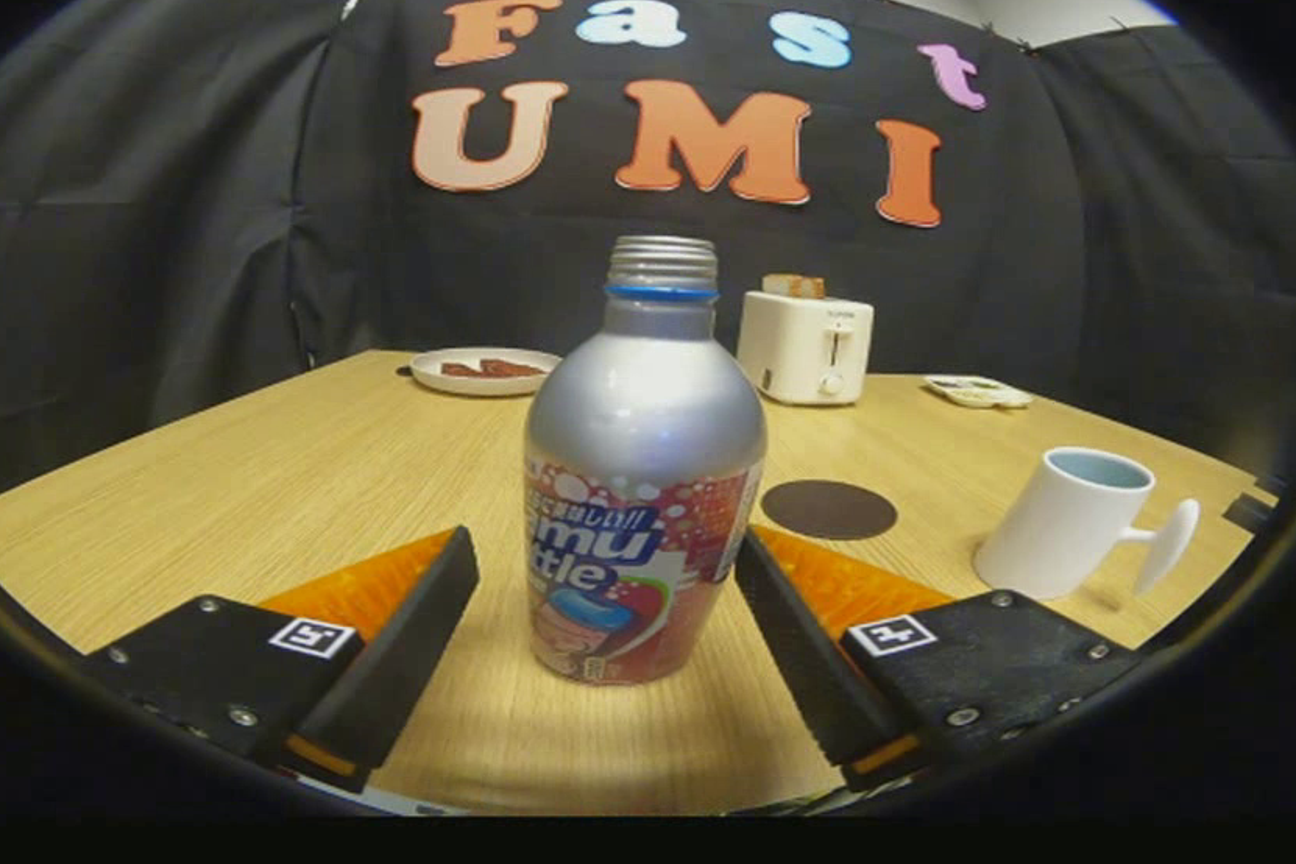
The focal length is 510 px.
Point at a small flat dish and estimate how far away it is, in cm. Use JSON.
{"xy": [978, 393], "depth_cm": 54.2}
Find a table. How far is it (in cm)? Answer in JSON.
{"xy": [267, 481], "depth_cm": 30.5}
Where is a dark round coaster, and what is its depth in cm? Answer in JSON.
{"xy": [827, 509], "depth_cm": 29.7}
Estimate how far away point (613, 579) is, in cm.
12.9
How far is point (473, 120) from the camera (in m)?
0.82
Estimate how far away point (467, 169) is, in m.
0.84
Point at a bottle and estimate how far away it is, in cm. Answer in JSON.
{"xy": [644, 463], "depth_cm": 11.9}
